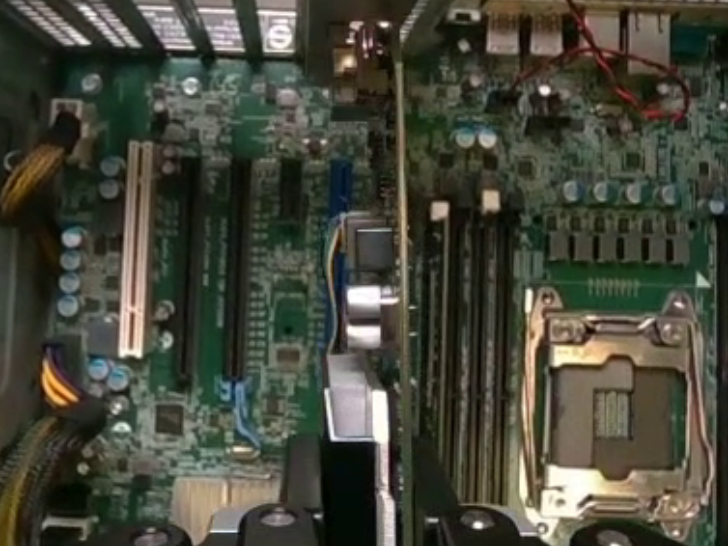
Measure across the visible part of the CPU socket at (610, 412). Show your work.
True size ≈ 7.6 cm
Opposite edges: (524, 412), (705, 412)
Size in the image = 705 - 524 = 181 px
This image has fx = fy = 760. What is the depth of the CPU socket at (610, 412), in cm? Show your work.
Depth = focal length · true size / size in the image = 760 · 7.6 / 181 = 31.9 cm
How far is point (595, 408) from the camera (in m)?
0.312
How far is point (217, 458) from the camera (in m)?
0.309
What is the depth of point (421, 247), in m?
0.317
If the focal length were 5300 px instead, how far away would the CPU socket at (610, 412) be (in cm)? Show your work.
Depth = focal length · true size / size in the image = 5300 · 7.6 / 181 = 222.5 cm
